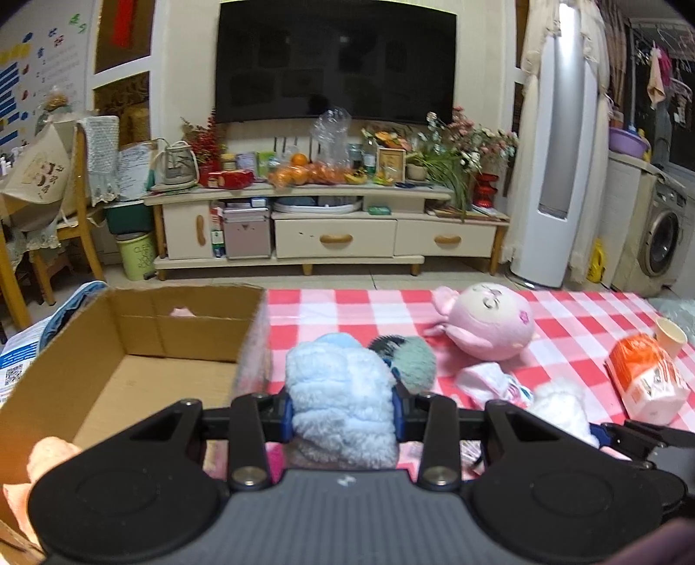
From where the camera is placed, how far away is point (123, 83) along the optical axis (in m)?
1.074

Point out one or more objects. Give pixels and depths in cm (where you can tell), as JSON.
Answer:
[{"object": "open cardboard box", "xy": [130, 348], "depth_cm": 33.3}, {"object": "light blue fluffy ring", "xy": [339, 391]}, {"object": "paper cup", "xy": [671, 335]}, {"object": "TV stand", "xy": [326, 217], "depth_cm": 131.5}]

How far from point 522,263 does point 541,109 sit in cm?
77.8

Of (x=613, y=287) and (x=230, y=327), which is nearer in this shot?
(x=230, y=327)

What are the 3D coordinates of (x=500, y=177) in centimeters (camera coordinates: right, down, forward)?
(82.0, -67.8, 149.5)

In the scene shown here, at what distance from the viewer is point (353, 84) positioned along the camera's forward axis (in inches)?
49.00

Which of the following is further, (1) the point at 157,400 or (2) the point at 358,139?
(2) the point at 358,139

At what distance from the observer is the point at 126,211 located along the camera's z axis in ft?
4.017

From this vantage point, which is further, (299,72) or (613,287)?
(613,287)

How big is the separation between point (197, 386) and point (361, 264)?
1317 millimetres

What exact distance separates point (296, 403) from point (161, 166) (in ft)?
5.131

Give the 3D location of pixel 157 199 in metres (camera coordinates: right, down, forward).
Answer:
(-0.826, -0.458, 1.187)

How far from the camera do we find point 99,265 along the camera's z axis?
118.2 centimetres

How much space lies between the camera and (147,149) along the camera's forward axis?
1259 mm

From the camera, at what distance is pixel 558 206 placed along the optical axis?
4.121ft

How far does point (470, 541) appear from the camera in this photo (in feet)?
0.140

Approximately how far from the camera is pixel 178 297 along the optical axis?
1.011ft

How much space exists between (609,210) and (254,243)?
1979 mm
